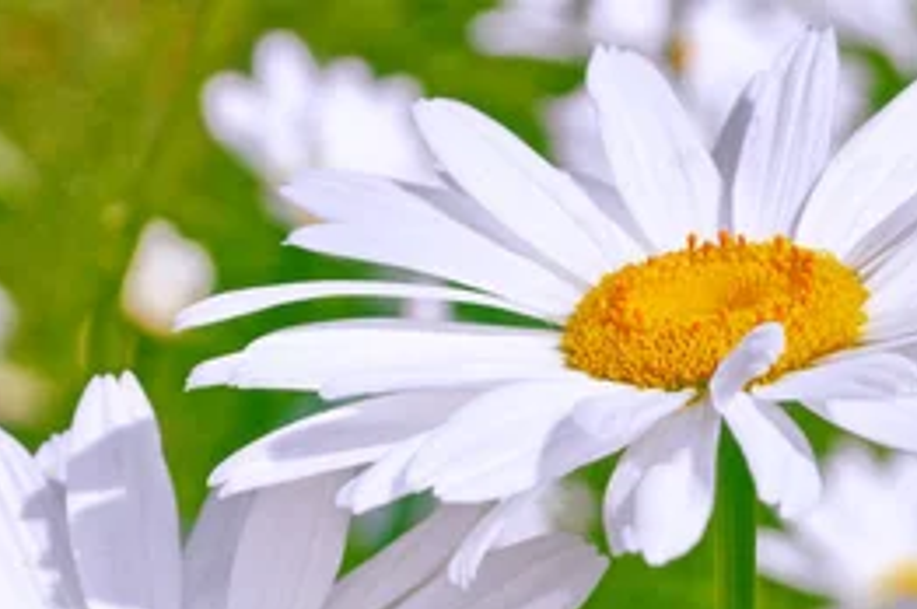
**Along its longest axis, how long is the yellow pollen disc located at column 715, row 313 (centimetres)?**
~1.8 cm.

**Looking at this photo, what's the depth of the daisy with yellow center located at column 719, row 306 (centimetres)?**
~25.6 cm.

